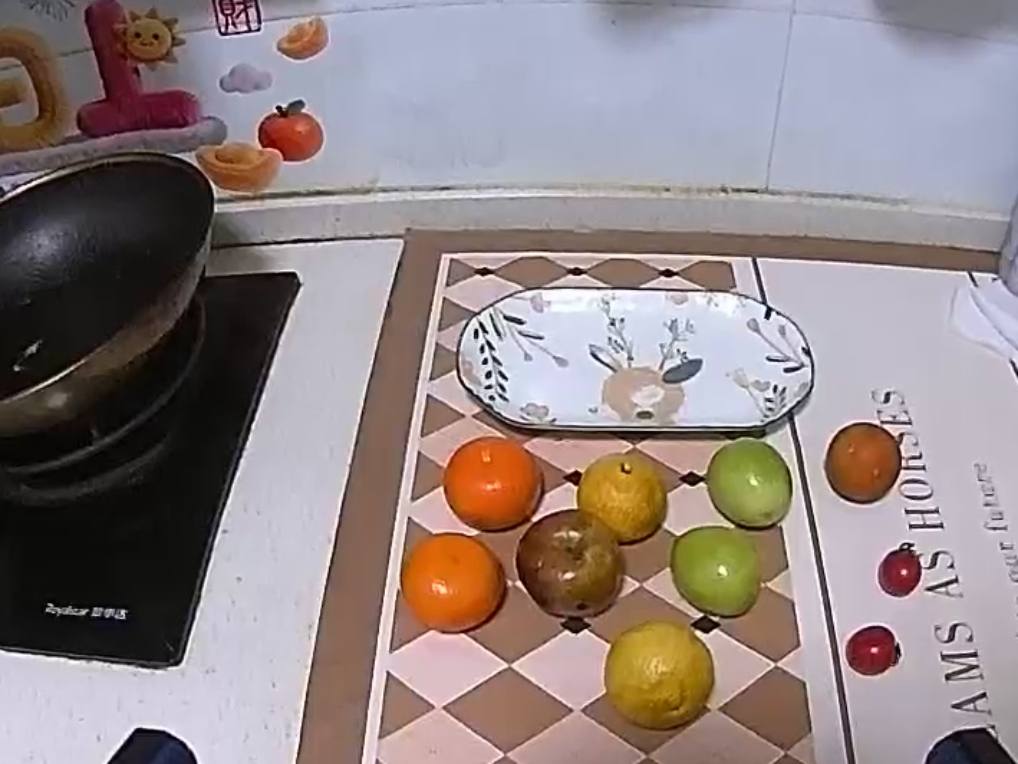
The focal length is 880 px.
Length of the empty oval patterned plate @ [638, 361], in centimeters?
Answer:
28
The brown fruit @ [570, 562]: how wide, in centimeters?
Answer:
6
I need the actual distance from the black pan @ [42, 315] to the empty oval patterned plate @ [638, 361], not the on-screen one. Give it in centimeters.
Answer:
51
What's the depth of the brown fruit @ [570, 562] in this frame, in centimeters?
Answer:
52
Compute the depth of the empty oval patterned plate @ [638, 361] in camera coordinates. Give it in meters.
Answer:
0.69
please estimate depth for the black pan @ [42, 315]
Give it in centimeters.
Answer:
66
